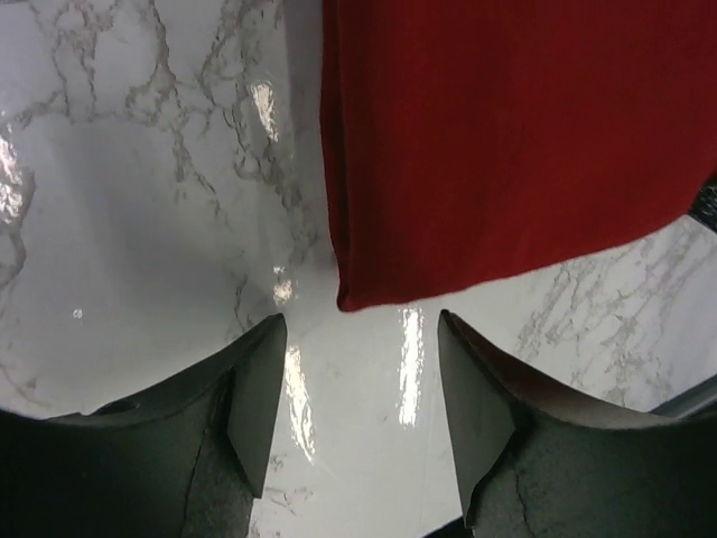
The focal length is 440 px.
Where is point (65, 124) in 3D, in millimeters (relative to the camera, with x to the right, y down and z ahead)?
(-70, -34, 102)

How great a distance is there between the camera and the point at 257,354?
11.2cm

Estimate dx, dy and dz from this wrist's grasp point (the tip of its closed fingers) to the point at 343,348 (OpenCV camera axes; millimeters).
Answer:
(-7, 12, 25)

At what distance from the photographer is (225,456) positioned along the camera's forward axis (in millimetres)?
87

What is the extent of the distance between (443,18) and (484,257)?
8.0cm

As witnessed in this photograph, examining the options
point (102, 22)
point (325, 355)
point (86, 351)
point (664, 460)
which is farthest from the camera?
point (325, 355)

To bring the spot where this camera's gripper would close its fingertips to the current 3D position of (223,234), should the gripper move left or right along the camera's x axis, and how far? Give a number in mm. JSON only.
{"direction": "left", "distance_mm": 41}

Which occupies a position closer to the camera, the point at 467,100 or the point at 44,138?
the point at 44,138

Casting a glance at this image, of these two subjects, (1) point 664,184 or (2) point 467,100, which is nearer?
(2) point 467,100

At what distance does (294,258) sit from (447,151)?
2.35 inches

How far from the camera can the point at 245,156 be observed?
124 mm

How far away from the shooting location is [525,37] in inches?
5.04

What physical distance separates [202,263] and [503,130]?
4.05 inches

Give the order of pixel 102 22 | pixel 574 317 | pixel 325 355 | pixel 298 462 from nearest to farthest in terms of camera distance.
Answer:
pixel 102 22 < pixel 325 355 < pixel 298 462 < pixel 574 317

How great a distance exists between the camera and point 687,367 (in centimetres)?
36.2

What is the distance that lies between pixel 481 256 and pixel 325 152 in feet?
0.222

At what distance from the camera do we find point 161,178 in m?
0.117

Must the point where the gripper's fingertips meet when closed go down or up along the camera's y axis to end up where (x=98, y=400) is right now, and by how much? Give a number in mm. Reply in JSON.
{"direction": "down", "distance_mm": 22}

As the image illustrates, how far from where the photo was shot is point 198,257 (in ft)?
0.430

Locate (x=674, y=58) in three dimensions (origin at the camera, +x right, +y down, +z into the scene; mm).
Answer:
(111, -76, 156)

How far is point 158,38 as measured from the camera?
103mm

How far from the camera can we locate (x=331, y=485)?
0.212 metres

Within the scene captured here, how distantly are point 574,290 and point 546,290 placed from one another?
23 mm

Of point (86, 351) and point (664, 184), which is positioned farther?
point (664, 184)

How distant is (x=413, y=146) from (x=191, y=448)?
0.318 ft

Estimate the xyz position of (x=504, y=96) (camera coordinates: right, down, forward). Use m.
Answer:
(0.043, -0.054, 0.134)

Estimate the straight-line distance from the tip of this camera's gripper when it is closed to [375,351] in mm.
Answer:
38
